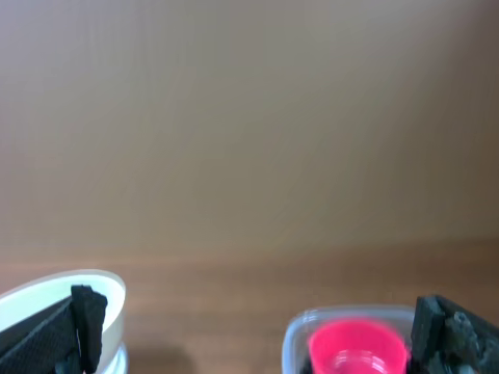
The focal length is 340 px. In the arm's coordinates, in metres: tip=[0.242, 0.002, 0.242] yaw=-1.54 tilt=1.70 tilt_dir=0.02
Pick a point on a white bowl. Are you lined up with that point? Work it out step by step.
White bowl: at (15, 305)
Where the gripper would land, going straight down: below the picture
Gap right in the picture ≈ -0.308 m
Gap up in the picture ≈ 0.257 m
Picture right, in the arm's axes = (cos(yaw), sin(yaw)) = (cos(-1.54), sin(-1.54)) = (0.031, -1.000)
Picture up, in the arm's axes = (-sin(yaw), cos(yaw)) = (1.000, 0.031)
Move = gap right * picture right + gap up * picture up = -0.308 * (0.031, -1.000) + 0.257 * (1.000, 0.031) = (0.247, 0.316) m
Target = tip + move = (0.242, 0.002) + (0.247, 0.316) = (0.489, 0.318) m
Distance to move = sqrt(0.247^2 + 0.316^2) = 0.401 m
Lined up (within 0.02 m)? 0.401 >= 0.02, so no
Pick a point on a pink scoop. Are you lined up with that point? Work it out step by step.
Pink scoop: at (357, 346)
Where the gripper would land, going straight down: below the picture
Gap right in the picture ≈ 0.083 m
Gap up in the picture ≈ 0.207 m
Picture right, in the arm's axes = (cos(yaw), sin(yaw)) = (cos(-1.54), sin(-1.54)) = (0.031, -1.000)
Picture up, in the arm's axes = (-sin(yaw), cos(yaw)) = (1.000, 0.031)
Move = gap right * picture right + gap up * picture up = 0.083 * (0.031, -1.000) + 0.207 * (1.000, 0.031) = (0.210, -0.077) m
Target = tip + move = (0.242, 0.002) + (0.210, -0.077) = (0.452, -0.075) m
Distance to move = sqrt(0.210^2 + (-0.077)^2) = 0.224 m
Lined up (within 0.02 m)? 0.224 >= 0.02, so no
